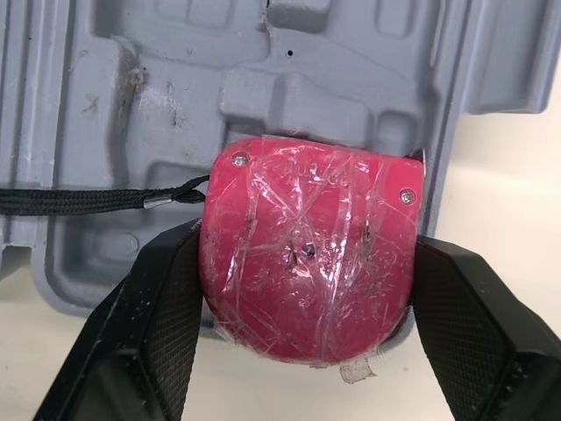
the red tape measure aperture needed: 2in
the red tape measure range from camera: 3in
